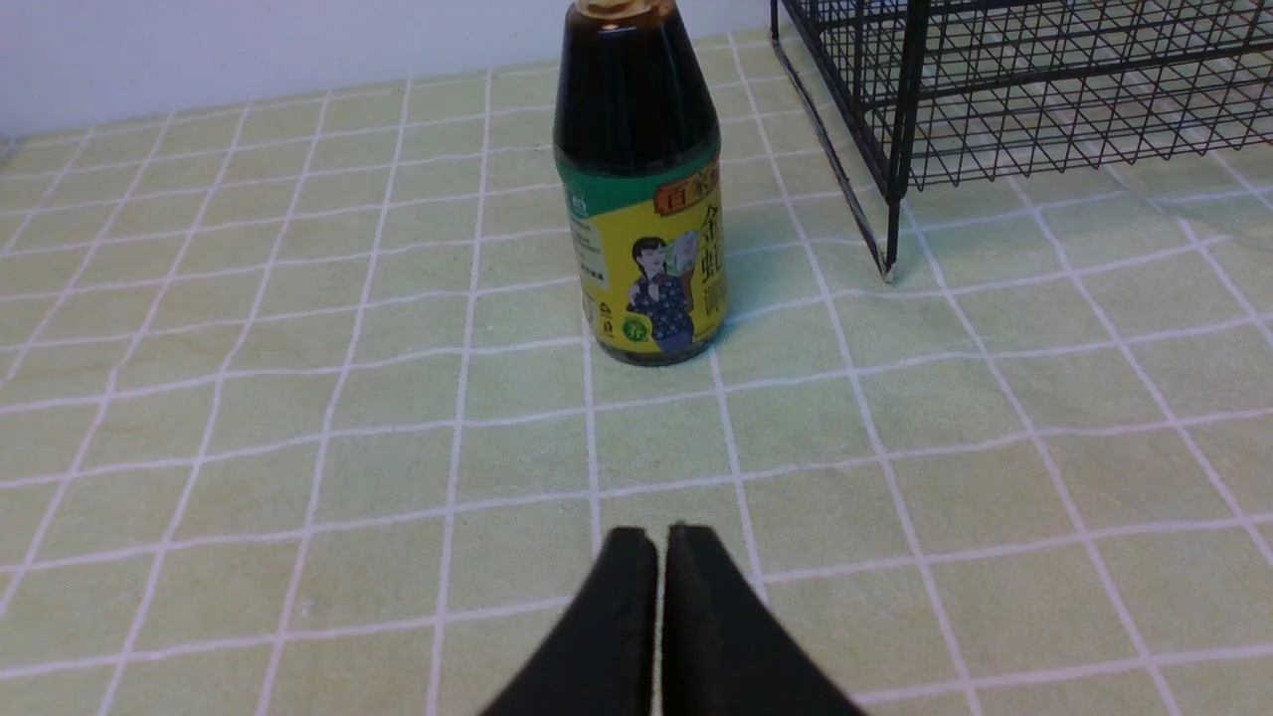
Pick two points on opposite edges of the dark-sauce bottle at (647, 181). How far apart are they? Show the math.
True span ≈ 5.1 cm
Edge pixels: (562, 185), (719, 179)
Span in the image = √((719 - 562)² + (185 - 179)²) = 157 px
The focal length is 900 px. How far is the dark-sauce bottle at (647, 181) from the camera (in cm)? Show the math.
Distance from the camera = focal length × true span / span in the image = 900 × 5.1 / 157 = 29.2 cm
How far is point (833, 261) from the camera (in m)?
0.372
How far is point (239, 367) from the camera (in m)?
0.357
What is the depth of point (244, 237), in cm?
42.6
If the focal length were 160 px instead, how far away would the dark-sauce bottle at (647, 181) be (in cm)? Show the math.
Distance from the camera = focal length × true span / span in the image = 160 × 5.1 / 157 = 5.2 cm
